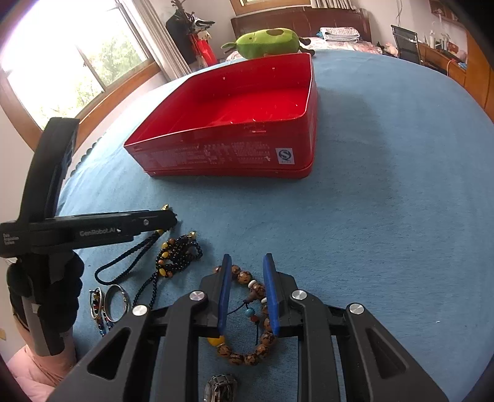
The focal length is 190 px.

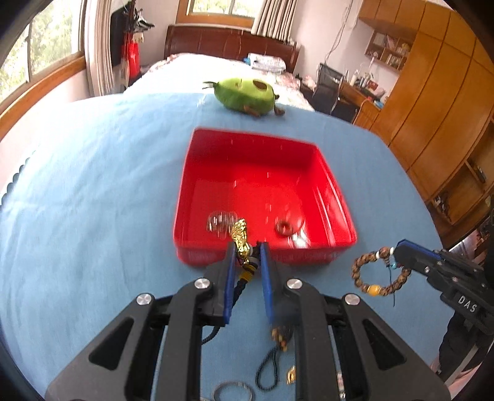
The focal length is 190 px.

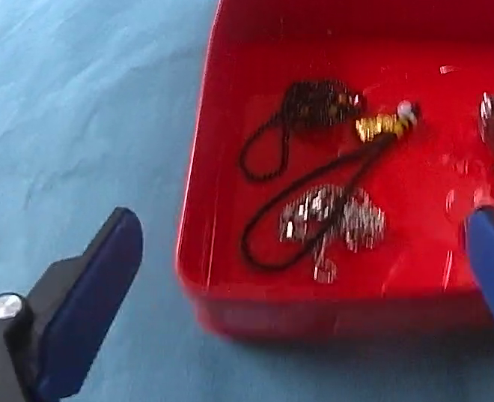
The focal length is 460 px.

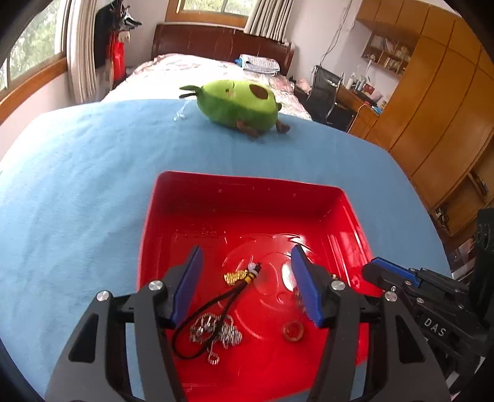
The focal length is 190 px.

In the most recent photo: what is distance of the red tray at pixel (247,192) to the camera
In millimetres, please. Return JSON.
{"answer_mm": 223}
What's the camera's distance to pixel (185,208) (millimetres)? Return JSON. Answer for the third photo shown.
{"answer_mm": 178}
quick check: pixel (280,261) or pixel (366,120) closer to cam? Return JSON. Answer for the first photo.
{"answer": "pixel (280,261)"}
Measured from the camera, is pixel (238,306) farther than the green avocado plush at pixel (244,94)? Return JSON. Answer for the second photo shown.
{"answer": false}
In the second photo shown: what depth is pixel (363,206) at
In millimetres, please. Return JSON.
{"answer_mm": 375}
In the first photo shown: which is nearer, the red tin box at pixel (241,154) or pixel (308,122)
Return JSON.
{"answer": "pixel (308,122)"}
